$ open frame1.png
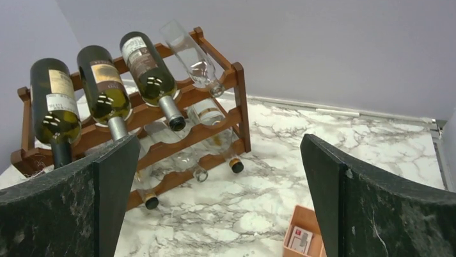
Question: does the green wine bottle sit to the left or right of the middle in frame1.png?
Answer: Left.

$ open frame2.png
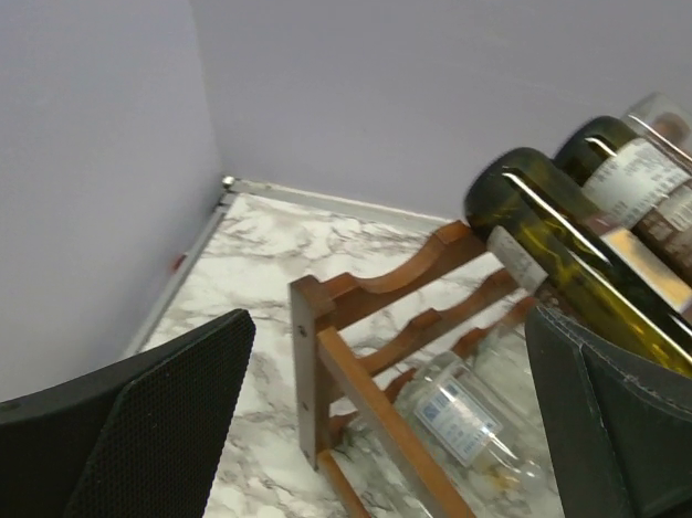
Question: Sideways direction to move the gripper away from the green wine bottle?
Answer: Left.

